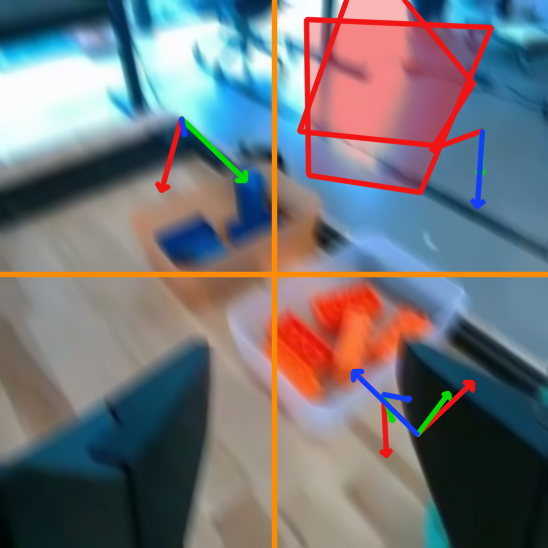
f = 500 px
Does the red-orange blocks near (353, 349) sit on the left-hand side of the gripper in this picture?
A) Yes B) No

B

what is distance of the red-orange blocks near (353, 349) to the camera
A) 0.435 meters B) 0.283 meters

A

